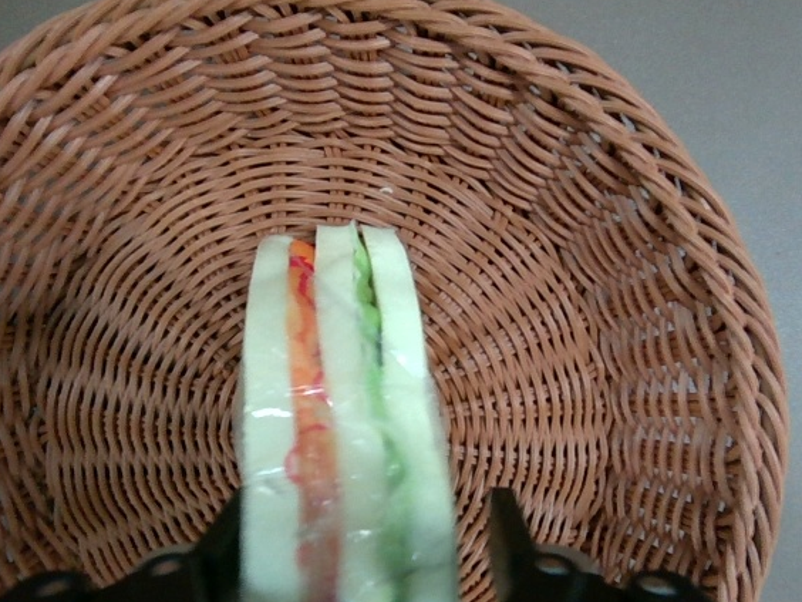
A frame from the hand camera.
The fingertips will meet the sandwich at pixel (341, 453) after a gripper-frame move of 0.7cm to the left, 2.9cm up and 2.9cm back.
